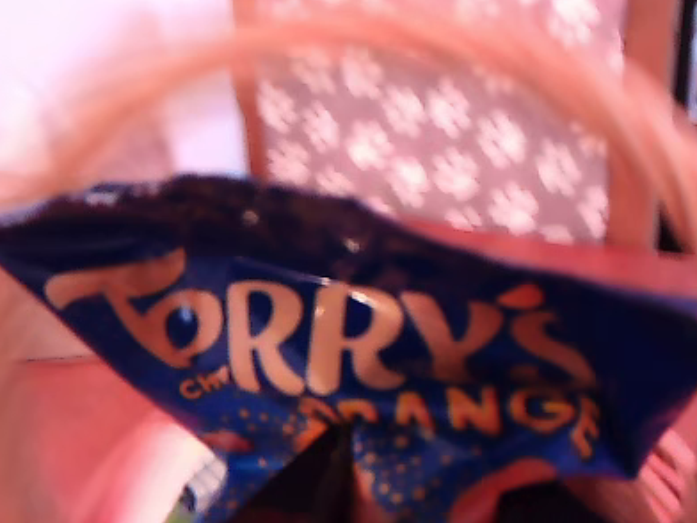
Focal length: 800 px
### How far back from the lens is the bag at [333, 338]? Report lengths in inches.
4.1 in or so.

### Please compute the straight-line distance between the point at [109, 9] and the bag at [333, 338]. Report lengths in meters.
About 0.559 m.

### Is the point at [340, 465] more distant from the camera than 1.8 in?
yes

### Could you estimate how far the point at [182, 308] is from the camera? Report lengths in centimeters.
About 10.7 cm.

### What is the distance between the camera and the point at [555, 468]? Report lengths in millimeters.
Looks like 98 mm.

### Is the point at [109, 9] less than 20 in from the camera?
no

